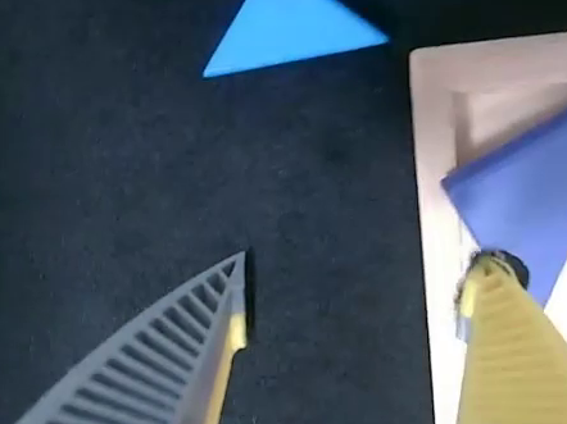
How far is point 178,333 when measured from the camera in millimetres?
101

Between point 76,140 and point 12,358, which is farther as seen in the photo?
point 12,358

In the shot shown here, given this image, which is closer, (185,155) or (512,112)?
(512,112)

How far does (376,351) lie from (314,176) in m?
0.056

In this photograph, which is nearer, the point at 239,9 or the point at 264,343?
the point at 239,9

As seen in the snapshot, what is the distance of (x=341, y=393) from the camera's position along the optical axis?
0.180 meters

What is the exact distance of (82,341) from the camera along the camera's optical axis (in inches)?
7.83

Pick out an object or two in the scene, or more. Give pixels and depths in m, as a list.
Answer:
- wooden tray [430,165]: 0.141 m

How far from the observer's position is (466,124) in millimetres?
136

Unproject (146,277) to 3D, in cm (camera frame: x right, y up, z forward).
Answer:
(-4.2, -2.0, 18.1)

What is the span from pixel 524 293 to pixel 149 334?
0.070m

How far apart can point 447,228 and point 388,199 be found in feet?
0.053

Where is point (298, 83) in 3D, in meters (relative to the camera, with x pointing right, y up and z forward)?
(0.004, 0.032, 0.143)

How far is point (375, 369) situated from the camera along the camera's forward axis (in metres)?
0.173

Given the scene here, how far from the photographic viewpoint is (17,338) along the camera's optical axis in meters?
0.206

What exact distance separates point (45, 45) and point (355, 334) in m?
0.118

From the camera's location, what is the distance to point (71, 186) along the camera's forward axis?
17.3cm

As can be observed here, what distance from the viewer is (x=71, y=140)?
16.7 centimetres
